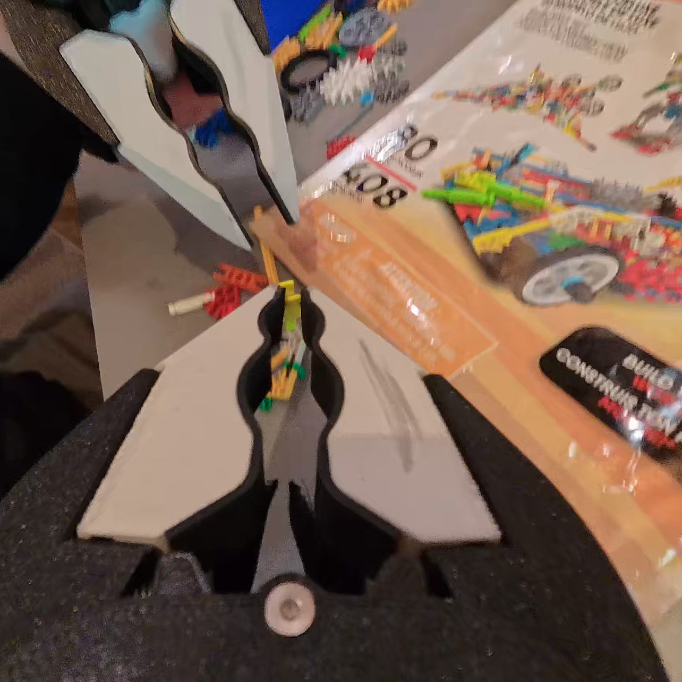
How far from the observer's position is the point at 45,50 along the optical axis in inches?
5.83

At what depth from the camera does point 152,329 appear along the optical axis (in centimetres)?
26.1

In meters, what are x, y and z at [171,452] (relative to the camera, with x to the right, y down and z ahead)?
(-0.031, 0.020, 0.073)

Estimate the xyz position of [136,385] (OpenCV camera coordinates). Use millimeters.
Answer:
(-44, 10, 87)

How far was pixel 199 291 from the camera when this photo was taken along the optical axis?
0.865ft

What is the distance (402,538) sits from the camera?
0.07m

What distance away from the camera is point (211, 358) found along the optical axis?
0.10 metres

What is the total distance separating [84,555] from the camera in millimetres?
57

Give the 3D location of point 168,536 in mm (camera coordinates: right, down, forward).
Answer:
(-26, 29, 61)

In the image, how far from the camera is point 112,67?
154mm

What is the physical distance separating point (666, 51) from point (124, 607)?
1.055ft

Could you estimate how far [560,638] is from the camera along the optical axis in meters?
0.06

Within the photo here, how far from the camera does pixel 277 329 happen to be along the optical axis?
121 millimetres
